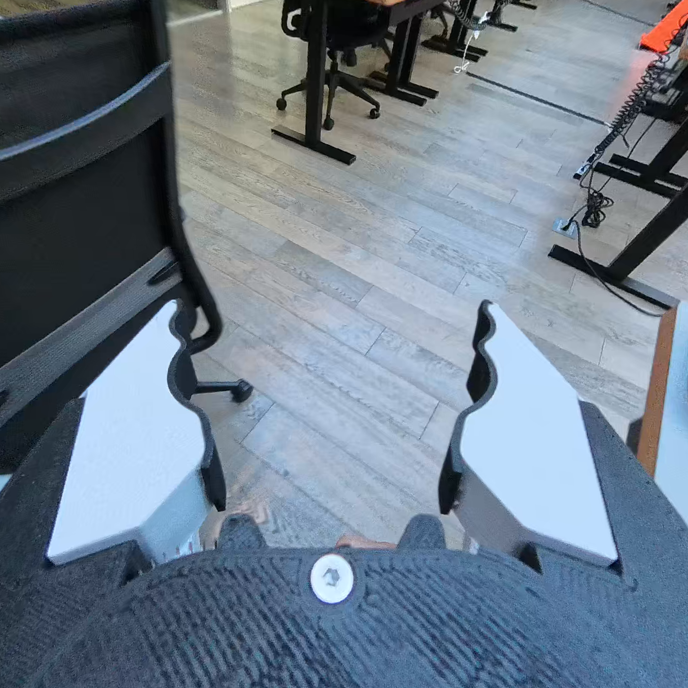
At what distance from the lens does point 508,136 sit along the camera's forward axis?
2.448m

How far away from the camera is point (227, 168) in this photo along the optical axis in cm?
190.2

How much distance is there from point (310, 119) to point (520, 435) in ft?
7.529

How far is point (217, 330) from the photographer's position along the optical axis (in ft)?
2.771

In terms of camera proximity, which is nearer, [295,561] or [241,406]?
[295,561]

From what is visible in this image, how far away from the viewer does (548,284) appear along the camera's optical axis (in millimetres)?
1660

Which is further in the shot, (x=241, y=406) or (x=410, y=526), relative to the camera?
(x=241, y=406)

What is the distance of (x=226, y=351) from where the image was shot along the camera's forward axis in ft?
4.187

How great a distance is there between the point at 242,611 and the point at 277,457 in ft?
3.650

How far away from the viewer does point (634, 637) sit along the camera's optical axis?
51 mm

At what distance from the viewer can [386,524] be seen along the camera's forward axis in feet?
3.405

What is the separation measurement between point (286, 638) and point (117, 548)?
3.1 centimetres

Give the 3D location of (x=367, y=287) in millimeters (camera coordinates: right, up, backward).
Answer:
(96, 244, -1529)

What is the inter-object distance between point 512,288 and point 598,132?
78.04 inches

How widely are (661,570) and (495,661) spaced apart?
3.2 centimetres

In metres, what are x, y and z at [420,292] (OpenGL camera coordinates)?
(0.321, 0.226, -1.547)

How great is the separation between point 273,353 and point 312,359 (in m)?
0.139

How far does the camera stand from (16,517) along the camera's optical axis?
60 millimetres

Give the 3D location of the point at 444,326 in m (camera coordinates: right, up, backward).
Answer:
(0.395, 0.076, -1.459)

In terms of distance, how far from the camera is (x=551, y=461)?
7.3 cm
